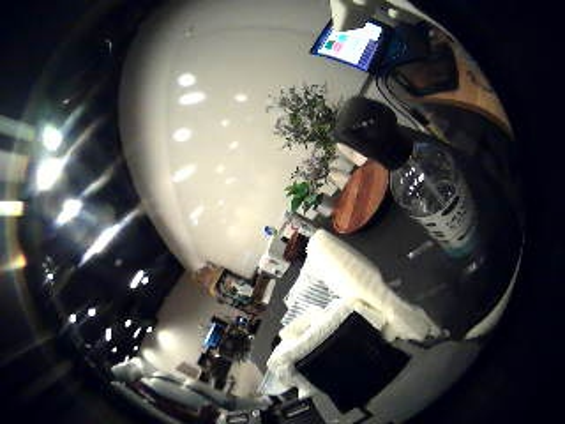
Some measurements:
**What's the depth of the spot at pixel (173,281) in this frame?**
429.3 cm from the camera.

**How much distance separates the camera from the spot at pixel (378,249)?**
Close to 24.7 cm.

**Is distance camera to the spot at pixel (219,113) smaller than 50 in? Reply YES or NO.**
YES

